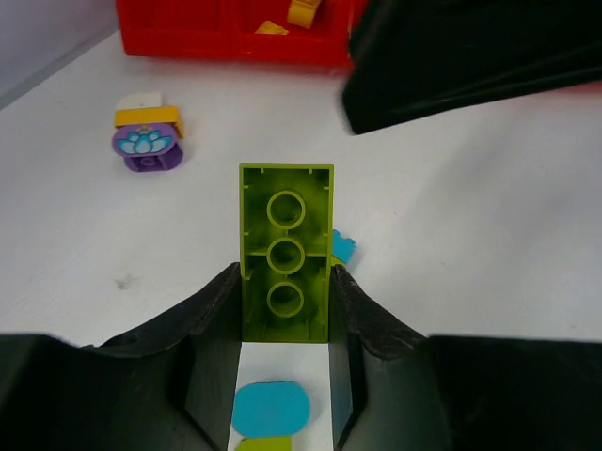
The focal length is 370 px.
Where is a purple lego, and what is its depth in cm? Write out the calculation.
Location: (147, 146)
Opposite edges: (145, 124), (149, 171)
Apparent size = √((149 - 145)² + (171 - 124)²) = 47 px
Physical size ≈ 4.7 cm
Depth = focal length × physical size / apparent size = 370 × 4.7 / 47 = 37.0 cm
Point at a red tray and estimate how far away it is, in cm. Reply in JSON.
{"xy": [172, 19], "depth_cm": 45.8}
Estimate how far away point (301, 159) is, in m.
0.396
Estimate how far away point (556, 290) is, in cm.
35.2
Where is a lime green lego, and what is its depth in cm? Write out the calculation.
Location: (285, 197)
Opposite edges: (286, 164), (286, 341)
Apparent size = 341 - 164 = 177 px
Physical size ≈ 6.1 cm
Depth = focal length × physical size / apparent size = 370 × 6.1 / 177 = 12.8 cm
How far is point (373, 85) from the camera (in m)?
0.090
